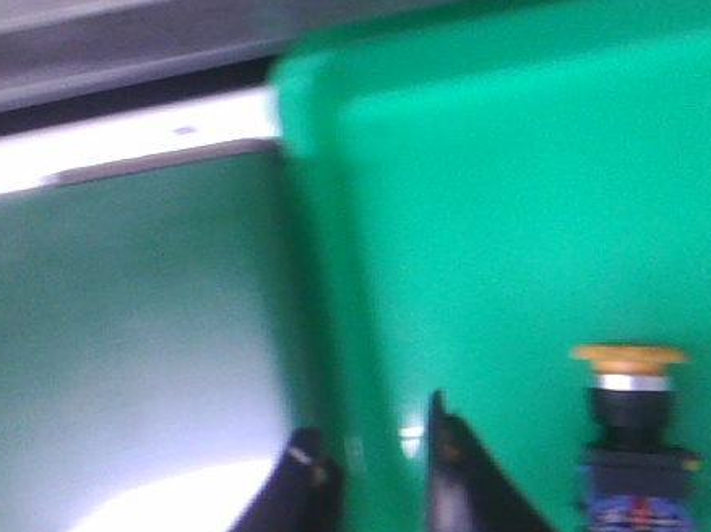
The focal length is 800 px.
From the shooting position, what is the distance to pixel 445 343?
12.68 inches

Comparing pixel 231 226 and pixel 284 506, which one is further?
pixel 231 226

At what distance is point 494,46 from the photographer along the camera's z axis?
0.32m

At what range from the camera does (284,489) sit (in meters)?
0.09

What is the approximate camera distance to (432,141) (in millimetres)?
336

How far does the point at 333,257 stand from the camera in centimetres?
30.6

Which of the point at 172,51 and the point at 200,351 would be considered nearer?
the point at 200,351

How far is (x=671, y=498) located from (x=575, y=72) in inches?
6.75

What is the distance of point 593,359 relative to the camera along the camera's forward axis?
0.28 metres

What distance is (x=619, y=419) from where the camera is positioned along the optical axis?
280 millimetres

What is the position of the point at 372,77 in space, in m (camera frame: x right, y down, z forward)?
(0.007, -0.078, 0.328)

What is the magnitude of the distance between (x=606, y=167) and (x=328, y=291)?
0.13 meters

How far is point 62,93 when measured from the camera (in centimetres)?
31.7

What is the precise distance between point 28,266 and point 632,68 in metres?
0.25

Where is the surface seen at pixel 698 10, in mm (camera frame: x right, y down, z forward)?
(134, -100, 313)

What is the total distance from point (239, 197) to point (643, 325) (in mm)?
165

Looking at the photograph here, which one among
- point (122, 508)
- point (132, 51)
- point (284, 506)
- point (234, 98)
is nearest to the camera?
point (284, 506)

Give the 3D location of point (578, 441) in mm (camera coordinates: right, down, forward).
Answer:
(86, 68, 308)

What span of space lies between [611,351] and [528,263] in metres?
0.06

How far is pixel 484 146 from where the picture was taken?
33.3 cm

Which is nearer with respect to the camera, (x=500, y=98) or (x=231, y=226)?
(x=231, y=226)

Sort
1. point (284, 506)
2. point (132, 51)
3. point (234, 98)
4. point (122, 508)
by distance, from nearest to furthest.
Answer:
point (284, 506)
point (122, 508)
point (132, 51)
point (234, 98)

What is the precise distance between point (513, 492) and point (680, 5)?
27.7 cm
